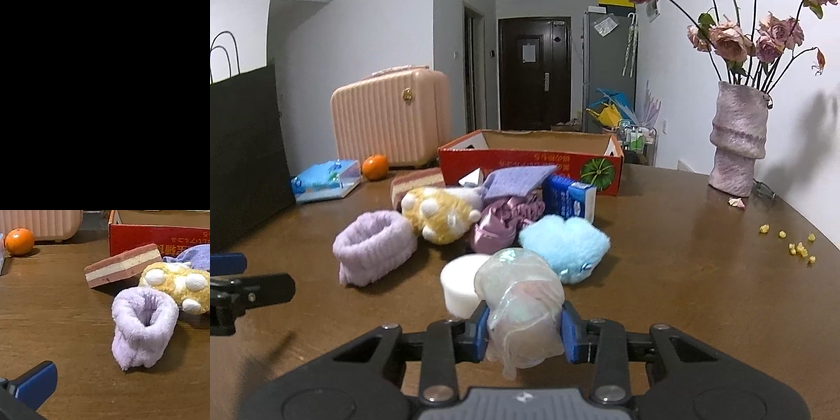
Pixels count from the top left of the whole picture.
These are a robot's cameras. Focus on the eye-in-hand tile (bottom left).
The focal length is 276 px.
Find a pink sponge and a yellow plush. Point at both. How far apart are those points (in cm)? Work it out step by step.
Pink sponge: at (125, 267), depth ≈ 34.8 cm
Yellow plush: at (179, 281), depth ≈ 32.3 cm
Difference across the image ≈ 6.9 cm
Depth difference = 34.8 - 32.3 = 2.5 cm
Distance = √(difference across the image² + depth difference²) = √(6.9² + 2.5²) = 7.3 cm
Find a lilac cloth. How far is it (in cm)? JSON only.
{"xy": [205, 257], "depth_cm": 41.4}
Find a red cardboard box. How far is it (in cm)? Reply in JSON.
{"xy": [183, 235], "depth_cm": 51.9}
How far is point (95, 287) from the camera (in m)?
0.422
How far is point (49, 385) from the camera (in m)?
0.124
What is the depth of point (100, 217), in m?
4.258
